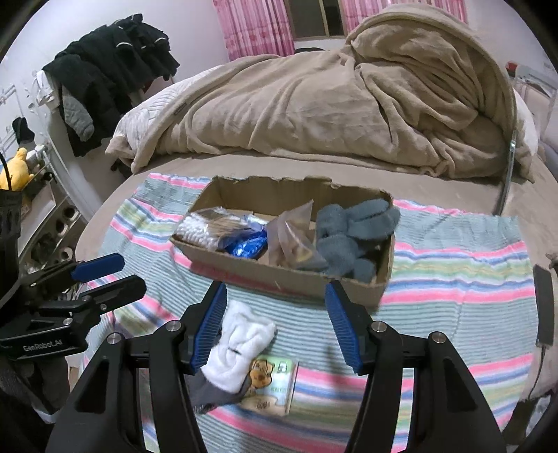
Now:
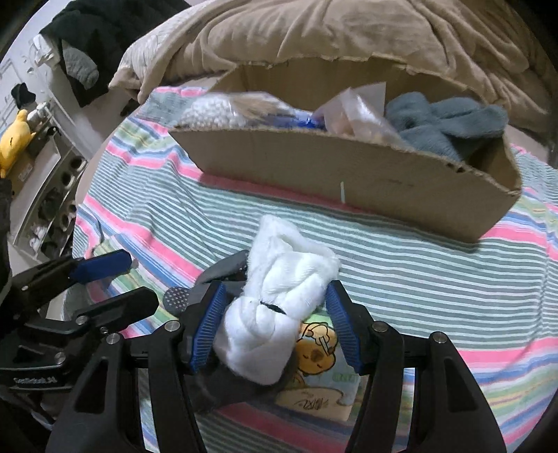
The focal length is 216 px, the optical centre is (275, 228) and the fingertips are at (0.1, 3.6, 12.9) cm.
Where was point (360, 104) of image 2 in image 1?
[288, 230]
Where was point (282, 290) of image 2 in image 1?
[240, 342]
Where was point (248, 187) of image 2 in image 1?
[222, 276]
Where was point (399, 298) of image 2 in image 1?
[311, 346]
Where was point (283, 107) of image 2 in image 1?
[243, 223]
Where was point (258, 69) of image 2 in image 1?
[228, 182]
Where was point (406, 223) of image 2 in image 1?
[321, 300]
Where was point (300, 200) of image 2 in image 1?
[254, 286]
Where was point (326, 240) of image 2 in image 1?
[268, 313]
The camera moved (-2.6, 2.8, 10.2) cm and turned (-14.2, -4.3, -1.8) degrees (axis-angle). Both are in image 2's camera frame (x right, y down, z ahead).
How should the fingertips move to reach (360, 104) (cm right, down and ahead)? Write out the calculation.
Same point in image 1: (288, 230)
Lens distortion: too large to triangulate
Estimated depth: about 11.8 cm
Right of the camera: about 5.6 cm
Down from the camera: about -8.2 cm
From the fingertips = (right, down, depth) - fingertips = (5.6, -8.2, 11.8) - (0.1, 3.6, 12.9) = (5.5, -11.8, -1.1) cm
Is that point where the fingertips would close? no
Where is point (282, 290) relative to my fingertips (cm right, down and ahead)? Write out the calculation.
Same point in image 1: (240, 342)
Lens distortion: too large to triangulate
Estimated depth: about 10.4 cm
Right of the camera = (x - centre x) * depth / focal length = (282 - 275) * 10.4 / 216 = 0.3 cm
Down from the camera = (y - centre y) * depth / focal length = (290 - 228) * 10.4 / 216 = 3.0 cm
From the fingertips = (right, down, depth) - fingertips = (0.3, 3.0, 10.4) - (0.1, 3.6, 12.9) = (0.2, -0.6, -2.5) cm
Is that point where the fingertips would close? maybe
